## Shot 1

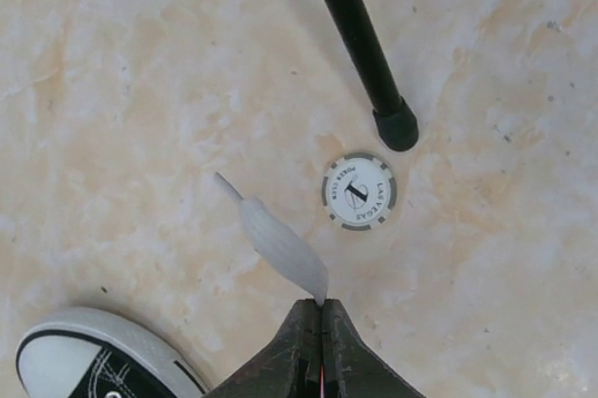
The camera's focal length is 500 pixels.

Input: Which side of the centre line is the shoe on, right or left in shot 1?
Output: left
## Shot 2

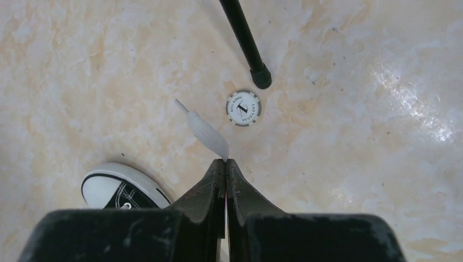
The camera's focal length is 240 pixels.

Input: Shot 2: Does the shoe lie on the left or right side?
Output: left
